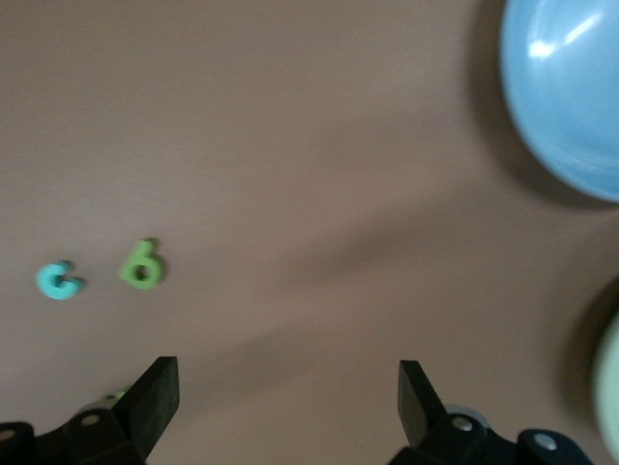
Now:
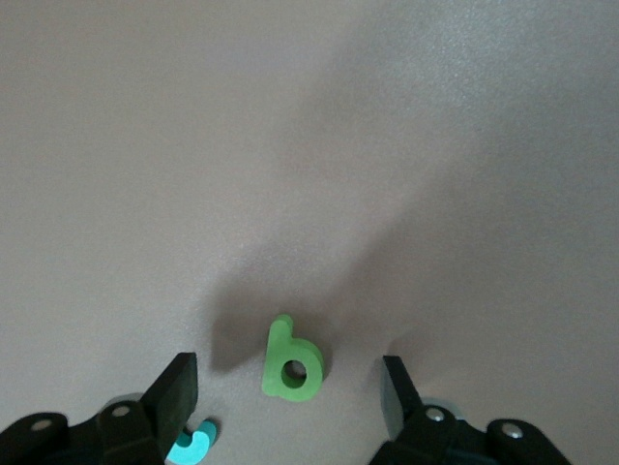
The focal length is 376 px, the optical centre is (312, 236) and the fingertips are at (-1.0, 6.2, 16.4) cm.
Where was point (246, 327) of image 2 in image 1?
[119, 236]
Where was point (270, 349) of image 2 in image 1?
[130, 255]
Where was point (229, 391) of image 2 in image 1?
[96, 267]
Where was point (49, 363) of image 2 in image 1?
out of view
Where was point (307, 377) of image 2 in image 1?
[145, 277]
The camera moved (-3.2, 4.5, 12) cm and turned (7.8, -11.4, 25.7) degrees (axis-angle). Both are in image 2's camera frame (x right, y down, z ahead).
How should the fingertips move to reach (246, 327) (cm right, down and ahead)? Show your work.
Match in image 1: (119, 236)
Lens distortion: small
Without the rotation = (119, 236) rotated by (-7.8, 11.4, -25.7) degrees = (229, 348)
Shift in y = 348 - 327 = 21 px
Pixels from centre = 348 - 236 = 112 px
Depth = (focal length * move down - pixels from centre * move ahead) / shift = (376 * 4.5 - 112 * 12) / 21 = (1692 - 1344) / 21 = 348 / 21 = 16.6 cm
Right of the camera = (x - centre x) * depth / focal length = (246 - 312) * 16.6 / 376 = -2.9 cm
Down from the camera = (y - centre y) * depth / focal length = (327 - 236) * 16.6 / 376 = 4.0 cm
From the fingertips = (right, down, depth) - fingertips = (-2.9, 4.0, 16.6) - (-1.0, 6.2, 16.4) = (-1.9, -2.2, 0.2) cm
Between the fingers? no
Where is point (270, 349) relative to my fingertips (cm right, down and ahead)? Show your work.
Match in image 1: (130, 255)
Lens distortion: small
Without the rotation = (130, 255) rotated by (-7.8, 11.4, -25.7) degrees = (245, 361)
Shift in x = 245 - 270 = -25 px
Pixels from centre = 245 - 312 = -67 px
Depth = (focal length * move right - pixels from centre * move ahead) / shift = (376 * (-3.2) - (-67) * 12) / (-25) = (-1203.2 - (-804)) / (-25) = -399.2 / (-25) = 16.0 cm
Right of the camera = (x - centre x) * depth / focal length = (270 - 312) * 16.0 / 376 = -1.8 cm
Down from the camera = (y - centre y) * depth / focal length = (349 - 236) * 16.0 / 376 = 4.8 cm
From the fingertips = (right, down, depth) - fingertips = (-1.8, 4.8, 16.0) - (-1.0, 6.2, 16.4) = (-0.8, -1.4, -0.4) cm
Between the fingers? maybe
